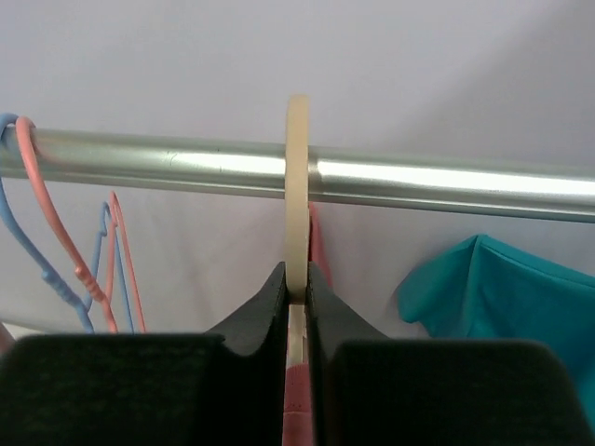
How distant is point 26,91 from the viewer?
1.265ft

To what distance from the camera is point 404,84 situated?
0.996 ft

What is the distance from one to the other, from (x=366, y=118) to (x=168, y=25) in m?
0.190

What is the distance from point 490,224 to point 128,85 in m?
0.388

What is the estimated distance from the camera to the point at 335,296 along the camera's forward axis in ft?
0.356

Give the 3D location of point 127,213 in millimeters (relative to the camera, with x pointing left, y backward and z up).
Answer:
(217, -465, 12)

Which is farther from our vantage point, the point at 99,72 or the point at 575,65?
the point at 99,72

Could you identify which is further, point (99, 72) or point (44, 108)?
point (44, 108)

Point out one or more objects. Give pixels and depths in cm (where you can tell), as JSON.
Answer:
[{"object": "rail", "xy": [141, 163], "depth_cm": 12.9}, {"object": "cream hanger", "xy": [296, 186]}]

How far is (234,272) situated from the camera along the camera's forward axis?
0.492m

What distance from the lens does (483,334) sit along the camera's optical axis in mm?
365

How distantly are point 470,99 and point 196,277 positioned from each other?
1.316 ft

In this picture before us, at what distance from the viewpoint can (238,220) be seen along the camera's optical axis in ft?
1.421

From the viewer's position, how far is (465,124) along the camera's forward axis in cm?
31.3

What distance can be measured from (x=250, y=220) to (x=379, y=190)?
0.318m

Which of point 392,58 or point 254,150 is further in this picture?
point 392,58

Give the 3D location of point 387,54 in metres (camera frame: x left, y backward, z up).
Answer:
(-0.073, -0.292, 0.136)

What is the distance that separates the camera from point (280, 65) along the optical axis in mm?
315
